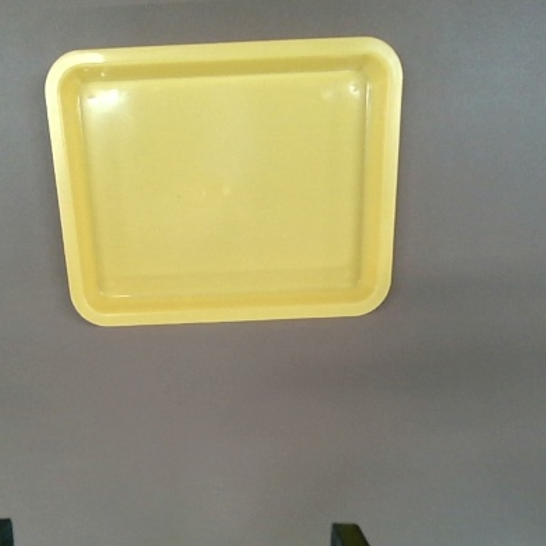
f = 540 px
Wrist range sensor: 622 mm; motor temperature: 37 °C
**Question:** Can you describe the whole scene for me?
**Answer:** A shallow, shiny yellow tray lies on a plain grey-brown surface, towards the upper left of the view. There is nothing in the tray, and the rest of the surface is bare apart from some soft shadow. The dark tips of what look like the gripper's fingers poke in along the bottom edge.

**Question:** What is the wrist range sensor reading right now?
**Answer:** The wrist range sensor reads 622 mm.

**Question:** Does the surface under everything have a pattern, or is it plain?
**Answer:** Plain, with no pattern

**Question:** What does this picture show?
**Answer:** An empty yellow tray with rounded corners sits on a plain grey surface, with two dark gripper tips at the bottom edge.

**Question:** Give the depth of the yellow tray at (223,181) relative to the camera. I need it in inches. Answer in JSON.
**Answer:** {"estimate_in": 21.8}

